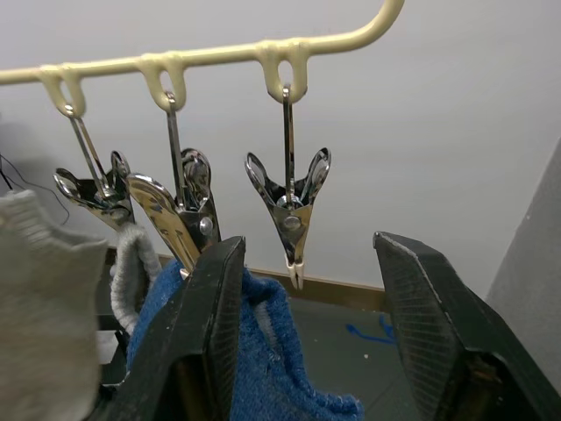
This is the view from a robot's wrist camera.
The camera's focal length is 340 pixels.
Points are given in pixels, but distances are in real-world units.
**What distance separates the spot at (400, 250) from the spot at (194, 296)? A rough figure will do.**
5 centimeters

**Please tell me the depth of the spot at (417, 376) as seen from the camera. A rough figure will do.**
7 centimeters

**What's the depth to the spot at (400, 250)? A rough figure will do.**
9 centimeters

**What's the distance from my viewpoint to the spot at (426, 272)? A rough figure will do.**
8 centimeters

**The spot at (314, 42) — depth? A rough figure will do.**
15 centimeters

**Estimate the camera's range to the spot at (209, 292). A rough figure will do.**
7 centimeters

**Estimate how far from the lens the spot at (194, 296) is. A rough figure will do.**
7 centimeters

